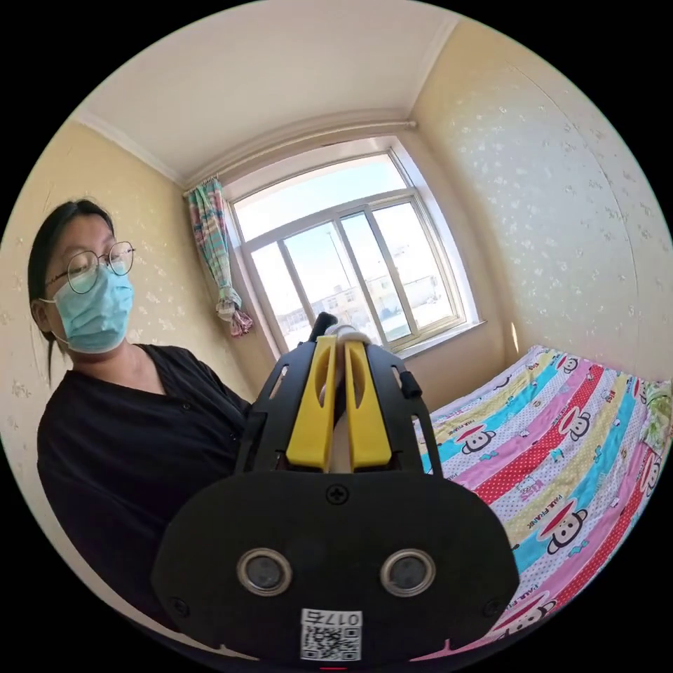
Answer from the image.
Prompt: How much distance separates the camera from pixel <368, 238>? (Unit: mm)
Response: 1648 millimetres

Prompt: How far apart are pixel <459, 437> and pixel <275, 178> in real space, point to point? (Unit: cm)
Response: 265.9 centimetres

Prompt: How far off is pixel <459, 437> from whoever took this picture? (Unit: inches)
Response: 34.6 inches

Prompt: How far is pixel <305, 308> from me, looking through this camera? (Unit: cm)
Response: 173.8 centimetres

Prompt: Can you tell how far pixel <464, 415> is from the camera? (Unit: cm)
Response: 100.9 centimetres

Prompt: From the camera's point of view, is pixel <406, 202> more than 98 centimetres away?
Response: yes

